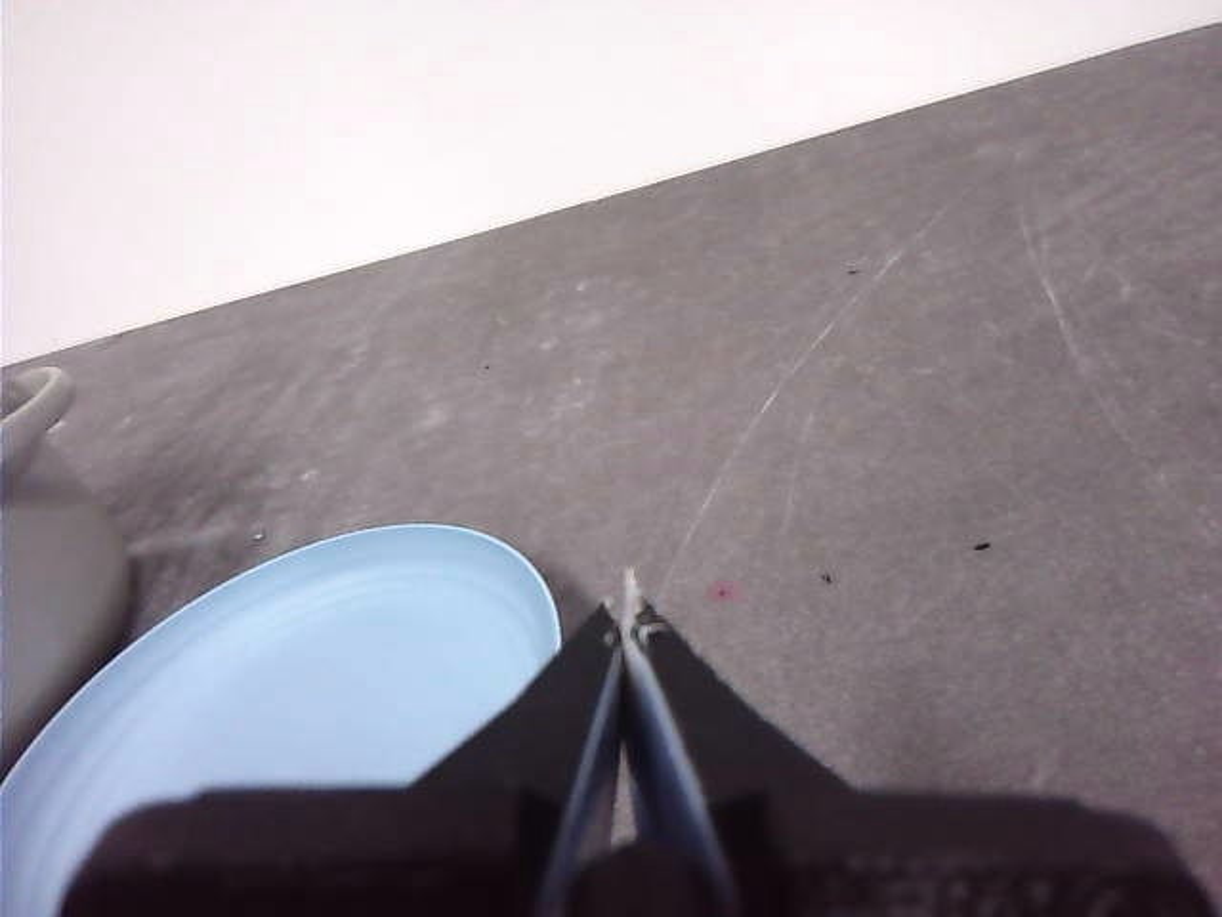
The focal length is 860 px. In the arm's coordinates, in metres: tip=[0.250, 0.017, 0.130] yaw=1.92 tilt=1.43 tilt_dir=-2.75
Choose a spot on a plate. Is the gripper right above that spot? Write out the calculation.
Plate: at (289, 690)
Where the gripper would land: below the picture
Gap right in the picture ≈ -0.159 m
Gap up in the picture ≈ 0.134 m
Picture right, in the arm's axes = (cos(yaw), sin(yaw)) = (cos(1.92), sin(1.92)) = (-0.342, 0.940)
Picture up, in the arm's axes = (-sin(yaw), cos(yaw)) = (-0.940, -0.342)
Move = gap right × picture right + gap up × picture up = -0.159 × (-0.342, 0.940) + 0.134 × (-0.940, -0.342) = (-0.072, -0.195) m
Target = tip + move = (0.250, 0.017) + (-0.072, -0.195) = (0.178, -0.178) m
Distance to move = √((-0.072)² + (-0.195)²) = 0.208 m
Lined up (within 0.02 m)? 0.208 ≥ 0.02, so no
